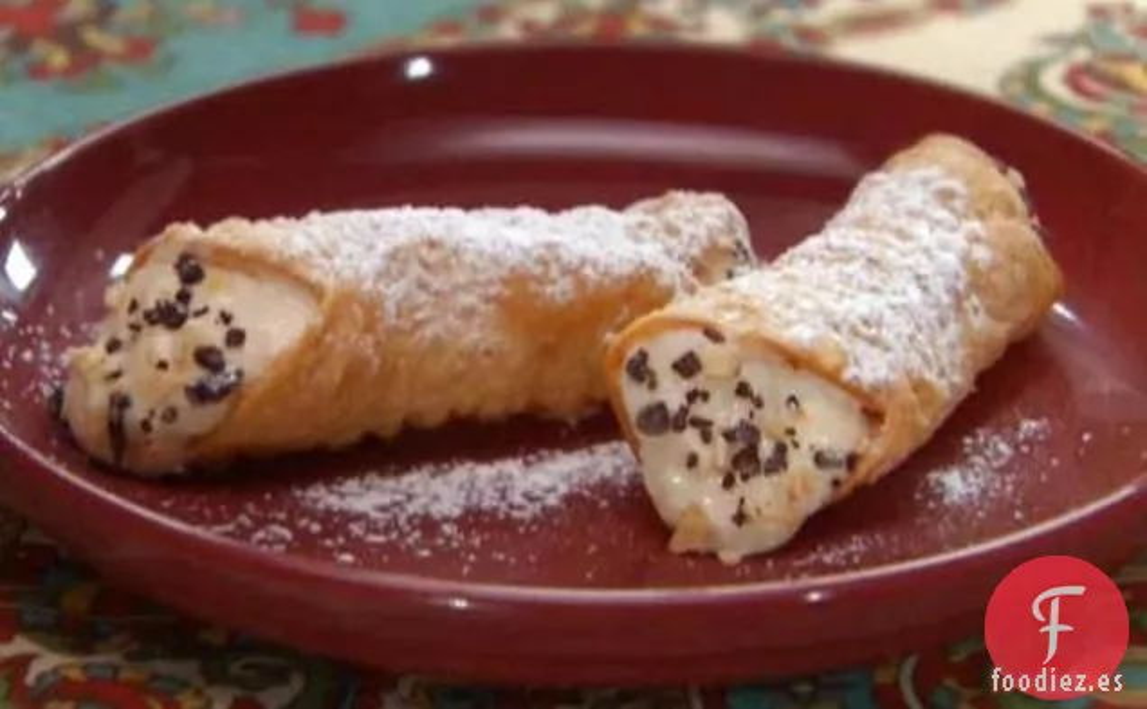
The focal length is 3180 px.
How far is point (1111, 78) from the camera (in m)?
0.757
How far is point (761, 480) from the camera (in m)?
0.529
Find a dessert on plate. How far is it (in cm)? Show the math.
Location: (374, 322)
Edge pixels: (65, 386), (747, 251)
Apparent span = sqrt((747 - 65)**2 + (386 - 251)**2) = 695 px
True span ~ 12.3 cm
Distance from the camera = focal length * true span / apparent span = 3180 * 12.3 / 695 = 56.3 cm
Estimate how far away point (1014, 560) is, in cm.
48.8
